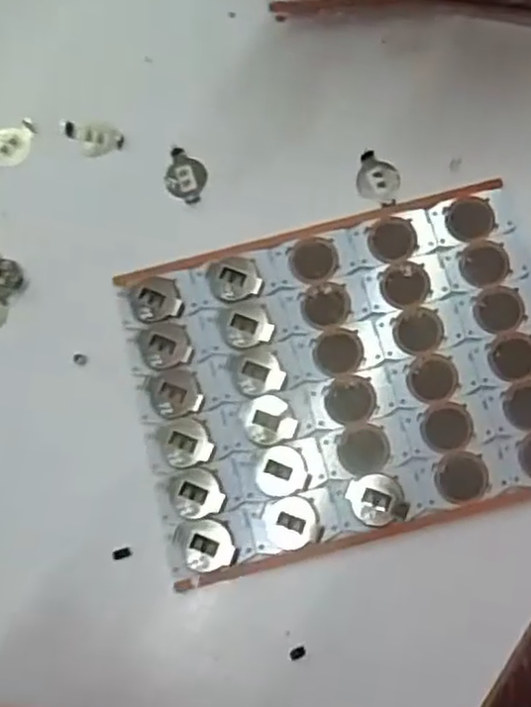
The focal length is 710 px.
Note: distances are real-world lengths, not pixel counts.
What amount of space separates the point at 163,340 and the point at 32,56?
5.23 inches

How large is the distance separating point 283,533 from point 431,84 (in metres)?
0.182

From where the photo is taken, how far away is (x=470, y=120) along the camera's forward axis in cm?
27.3

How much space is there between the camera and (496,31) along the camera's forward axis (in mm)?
279

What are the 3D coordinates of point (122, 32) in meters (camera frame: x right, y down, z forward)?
(-0.055, -0.129, 0.300)

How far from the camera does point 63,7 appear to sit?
306mm

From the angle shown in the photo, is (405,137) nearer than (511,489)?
No

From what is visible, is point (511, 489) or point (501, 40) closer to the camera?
point (511, 489)

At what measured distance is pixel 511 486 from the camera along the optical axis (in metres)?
0.234

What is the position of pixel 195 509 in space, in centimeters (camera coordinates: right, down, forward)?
(-2.2, 5.4, 24.6)

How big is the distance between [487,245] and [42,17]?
0.203 meters

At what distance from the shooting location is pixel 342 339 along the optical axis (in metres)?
0.257

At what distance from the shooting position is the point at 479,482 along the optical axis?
0.237 metres

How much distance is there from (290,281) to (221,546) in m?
0.098

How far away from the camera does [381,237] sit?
0.264 meters

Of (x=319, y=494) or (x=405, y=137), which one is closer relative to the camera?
(x=319, y=494)

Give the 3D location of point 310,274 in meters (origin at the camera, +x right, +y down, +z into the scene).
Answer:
(0.018, -0.029, 0.264)

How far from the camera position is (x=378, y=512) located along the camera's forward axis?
0.236 meters

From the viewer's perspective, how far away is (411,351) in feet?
0.826

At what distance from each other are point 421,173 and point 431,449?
0.106 metres

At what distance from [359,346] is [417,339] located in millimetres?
21
